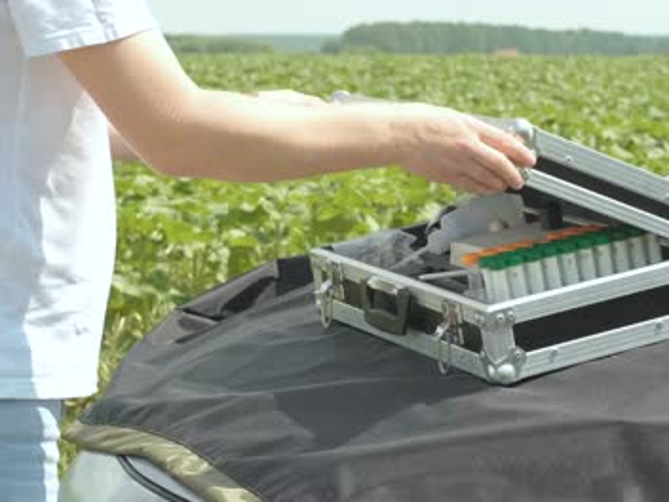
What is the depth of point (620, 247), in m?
2.06
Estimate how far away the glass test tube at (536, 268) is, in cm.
197.4
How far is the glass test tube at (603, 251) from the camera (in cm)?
203.2
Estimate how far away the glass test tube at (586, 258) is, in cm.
201.8
